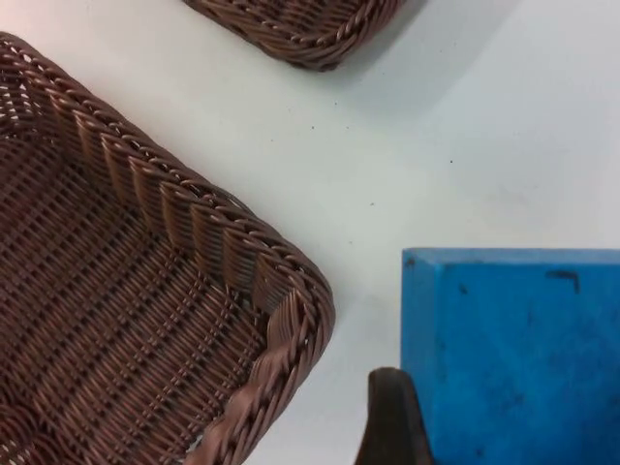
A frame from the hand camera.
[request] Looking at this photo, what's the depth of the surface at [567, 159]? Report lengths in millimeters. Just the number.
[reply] 373
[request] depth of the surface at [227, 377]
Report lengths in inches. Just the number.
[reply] 13.0
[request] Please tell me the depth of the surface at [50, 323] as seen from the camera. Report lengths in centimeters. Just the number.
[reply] 34.7
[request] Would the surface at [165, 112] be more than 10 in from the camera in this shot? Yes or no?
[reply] Yes
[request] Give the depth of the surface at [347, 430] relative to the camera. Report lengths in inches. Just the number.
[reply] 12.9
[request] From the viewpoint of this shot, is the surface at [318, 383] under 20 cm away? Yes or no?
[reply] No
